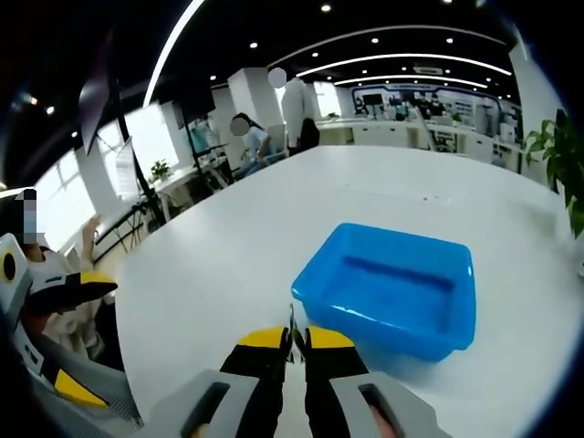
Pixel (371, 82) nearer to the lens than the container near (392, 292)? no
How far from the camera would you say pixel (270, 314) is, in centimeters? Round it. 21
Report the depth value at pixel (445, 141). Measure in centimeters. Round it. 311
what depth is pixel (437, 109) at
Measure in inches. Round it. 119
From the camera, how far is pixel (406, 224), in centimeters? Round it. 29
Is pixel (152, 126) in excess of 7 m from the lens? no
